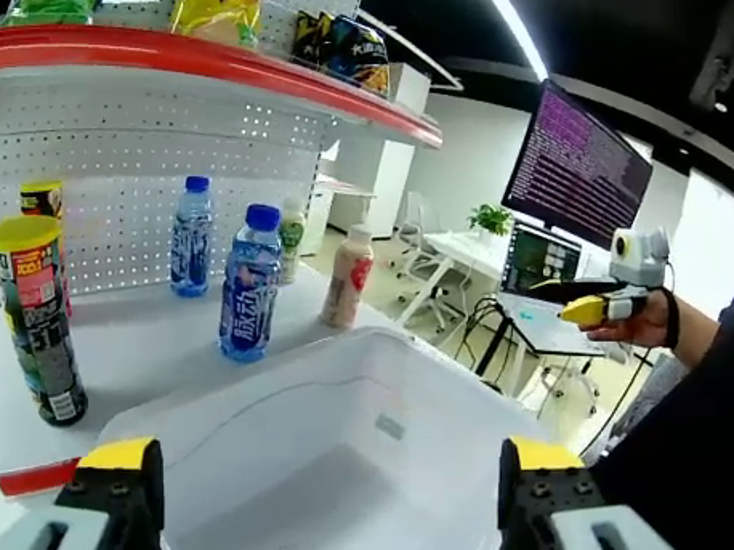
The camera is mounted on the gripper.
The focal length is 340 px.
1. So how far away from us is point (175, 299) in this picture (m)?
0.517 metres
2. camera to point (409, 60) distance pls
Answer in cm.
418.0 centimetres
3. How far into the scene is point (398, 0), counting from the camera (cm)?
271.7 centimetres
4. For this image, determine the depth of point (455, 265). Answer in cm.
274.2 centimetres
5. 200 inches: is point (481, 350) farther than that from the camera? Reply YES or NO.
NO
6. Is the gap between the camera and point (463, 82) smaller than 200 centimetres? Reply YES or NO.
NO
